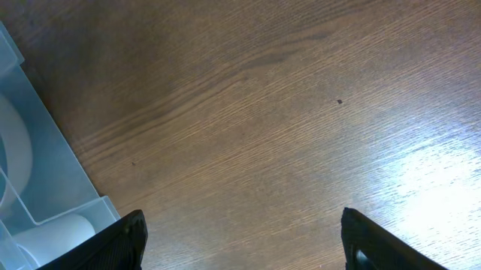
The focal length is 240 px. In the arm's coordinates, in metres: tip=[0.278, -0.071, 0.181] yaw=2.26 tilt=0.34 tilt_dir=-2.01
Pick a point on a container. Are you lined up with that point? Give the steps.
Container: pixel (55, 213)
Spot straight below the gripper: (264, 144)
Gap right in the picture: about -0.289 m
Gap up in the picture: about -0.109 m
Picture right, in the arm's axes = (cos(yaw), sin(yaw)) = (cos(2.26), sin(2.26)) = (-0.636, 0.772)
Picture up, in the arm's axes = (-sin(yaw), cos(yaw)) = (-0.772, -0.636)
Move = gap right * picture right + gap up * picture up = -0.289 * (-0.636, 0.772) + (-0.109) * (-0.772, -0.636) = (0.268, -0.154) m
Target = tip + move = (0.278, -0.071) + (0.268, -0.154) = (0.546, -0.225) m
Distance to move = sqrt(0.268^2 + (-0.154)^2) = 0.309 m
Lined up (within 0.02 m)? 0.309 >= 0.02, so no
